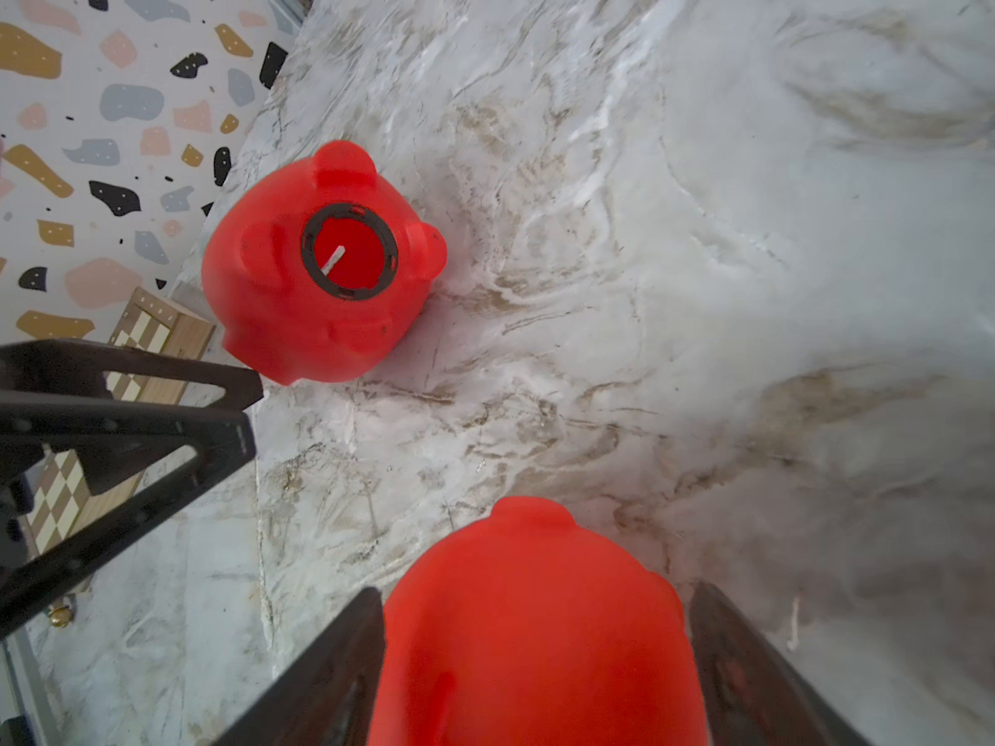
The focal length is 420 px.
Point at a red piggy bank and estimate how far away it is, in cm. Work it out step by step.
Position in the image: (325, 260)
Endpoints: (230, 352), (401, 196)
Size in the image = sqrt((401 - 230)**2 + (352 - 196)**2) = 231 px
Physical size ~ 11.2 cm
Distance = focal length * physical size / size in the image = 420 * 11.2 / 231 = 20.4 cm
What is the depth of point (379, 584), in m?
0.226
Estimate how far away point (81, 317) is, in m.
0.475
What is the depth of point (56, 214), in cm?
44.4
